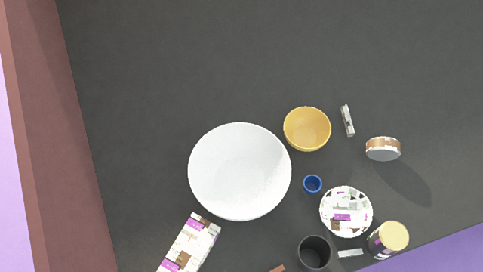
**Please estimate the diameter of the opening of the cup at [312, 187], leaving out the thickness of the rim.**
4.0 centimetres

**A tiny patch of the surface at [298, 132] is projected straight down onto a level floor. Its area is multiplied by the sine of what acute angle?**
89°

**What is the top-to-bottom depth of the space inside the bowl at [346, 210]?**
4.0 centimetres

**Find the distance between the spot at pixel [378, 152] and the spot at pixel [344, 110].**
15.7 centimetres

